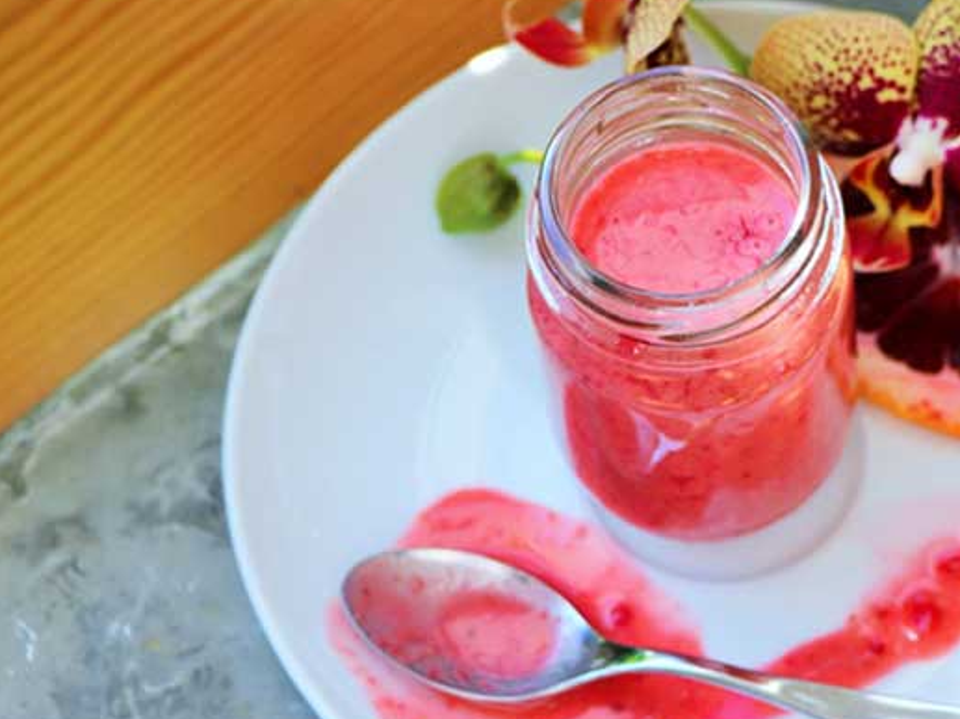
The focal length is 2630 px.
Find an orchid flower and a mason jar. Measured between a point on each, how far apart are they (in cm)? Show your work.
Orchid flower: pixel (936, 123), depth ≈ 46.9 cm
Mason jar: pixel (700, 361), depth ≈ 43.3 cm
Offset across the image ≈ 6.2 cm
Depth offset = 46.9 - 43.3 = 3.6 cm
Total distance = sqrt(offset across the image^2 + depth offset^2) = sqrt(6.2^2 + 3.6^2) = 7.2 cm
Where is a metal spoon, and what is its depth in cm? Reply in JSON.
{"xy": [587, 656], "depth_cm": 46.4}
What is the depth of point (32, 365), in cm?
52.5
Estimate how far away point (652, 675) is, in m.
0.467
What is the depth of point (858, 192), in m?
0.479
